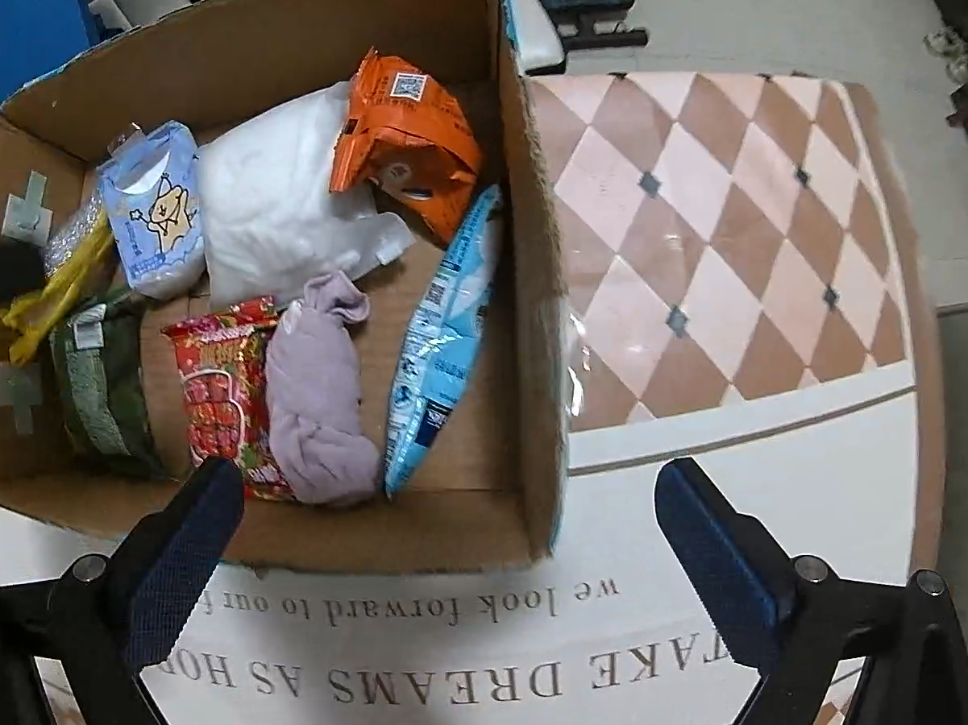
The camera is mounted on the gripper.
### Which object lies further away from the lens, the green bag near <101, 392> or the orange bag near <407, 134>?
The green bag, by depth.

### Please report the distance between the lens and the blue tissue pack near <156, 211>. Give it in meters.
About 0.25 meters.

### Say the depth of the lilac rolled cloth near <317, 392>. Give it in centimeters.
It's 22 centimeters away.

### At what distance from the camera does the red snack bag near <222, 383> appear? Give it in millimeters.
Looks like 230 millimeters.

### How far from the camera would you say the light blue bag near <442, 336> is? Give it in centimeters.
It's roughly 23 centimeters from the lens.

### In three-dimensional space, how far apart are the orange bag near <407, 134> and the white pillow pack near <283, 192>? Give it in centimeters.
Looks like 6 centimeters.

